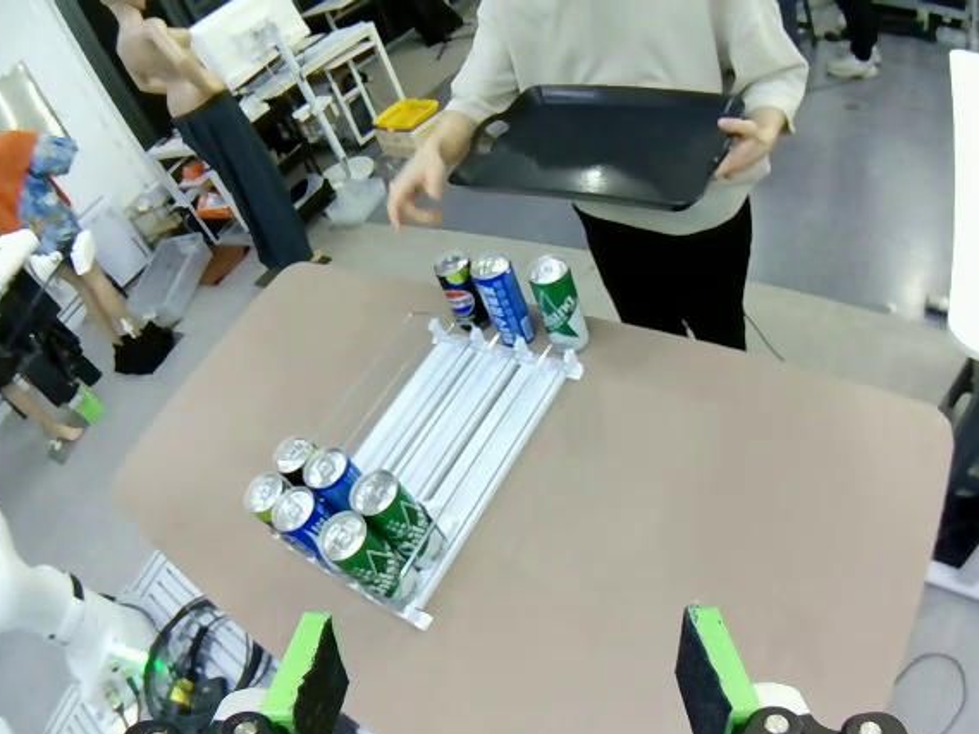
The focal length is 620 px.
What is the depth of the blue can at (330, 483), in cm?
63.4
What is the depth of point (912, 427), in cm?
61.5
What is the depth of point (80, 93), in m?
3.027
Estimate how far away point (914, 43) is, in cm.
289.9
